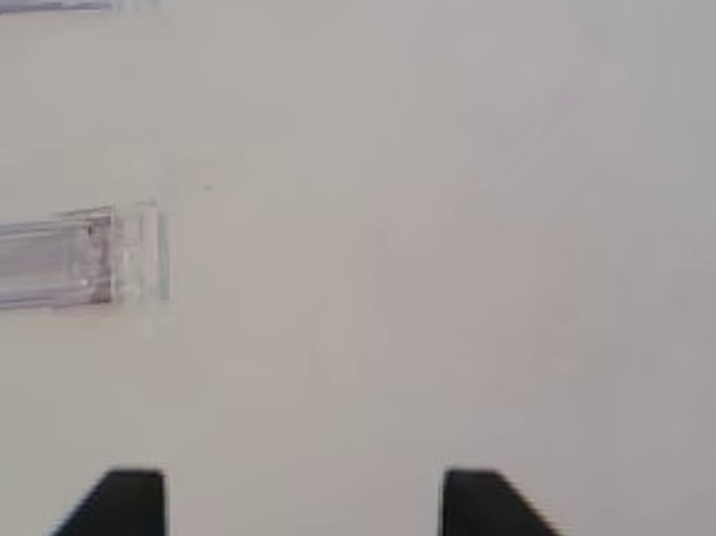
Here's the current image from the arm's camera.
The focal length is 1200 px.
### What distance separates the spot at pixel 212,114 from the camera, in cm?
Maybe 40.1 cm.

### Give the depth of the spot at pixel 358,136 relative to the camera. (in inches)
Looks like 15.7 in.

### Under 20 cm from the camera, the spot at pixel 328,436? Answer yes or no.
No

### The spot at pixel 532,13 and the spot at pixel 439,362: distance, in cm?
About 16.3 cm.

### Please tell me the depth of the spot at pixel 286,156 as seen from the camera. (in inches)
Maybe 15.4 in.

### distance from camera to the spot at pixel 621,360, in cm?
The camera is 34.9 cm from the spot at pixel 621,360.

